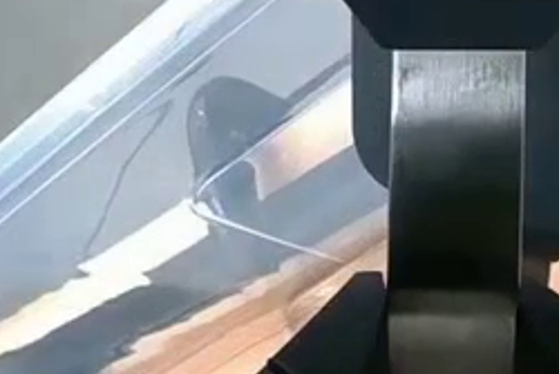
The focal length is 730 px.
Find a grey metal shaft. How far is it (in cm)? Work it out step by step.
Position in the image: (455, 171)
Opposite edges: (391, 244), (520, 246)
Apparent size = √((520 − 391)² + (246 − 244)²) = 129 px
True size ≈ 1.6 cm
Depth = focal length × true size ÷ apparent size = 730 × 1.6 ÷ 129 = 9.1 cm
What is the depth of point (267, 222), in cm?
28.4
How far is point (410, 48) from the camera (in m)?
0.082
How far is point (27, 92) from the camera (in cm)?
151.8
